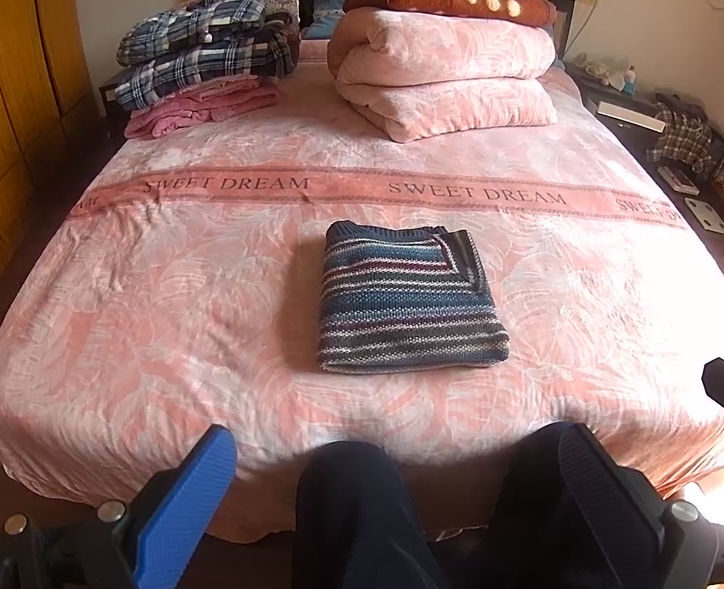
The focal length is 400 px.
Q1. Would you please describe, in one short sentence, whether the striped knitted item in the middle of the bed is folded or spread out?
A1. The striped knitted item is folded.

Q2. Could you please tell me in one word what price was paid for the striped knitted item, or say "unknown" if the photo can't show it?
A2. Unknown

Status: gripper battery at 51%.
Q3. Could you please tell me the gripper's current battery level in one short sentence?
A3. The gripper battery is at 51%.

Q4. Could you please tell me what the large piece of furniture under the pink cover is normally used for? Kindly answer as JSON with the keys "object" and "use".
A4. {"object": "bed", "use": "sleeping"}

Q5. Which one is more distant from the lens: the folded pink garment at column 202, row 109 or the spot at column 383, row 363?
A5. the folded pink garment at column 202, row 109

